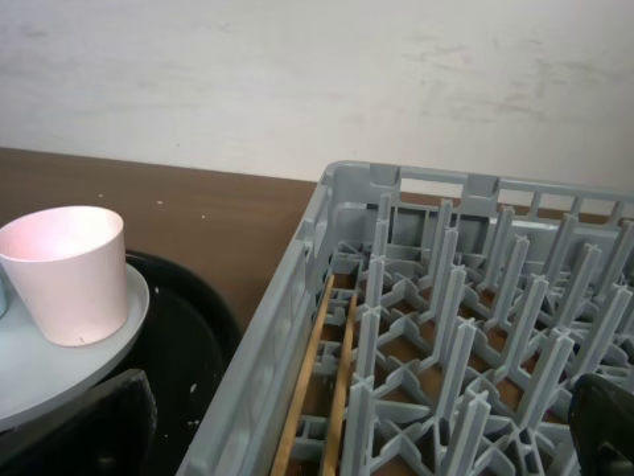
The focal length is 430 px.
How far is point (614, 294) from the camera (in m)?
0.286
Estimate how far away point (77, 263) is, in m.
0.272
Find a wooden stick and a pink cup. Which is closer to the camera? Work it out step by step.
Wooden stick: at (289, 427), depth ≈ 25.4 cm
Pink cup: at (58, 246), depth ≈ 32.0 cm
Compare the depths: 25.4 < 32.0
Answer: wooden stick
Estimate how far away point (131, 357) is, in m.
0.315
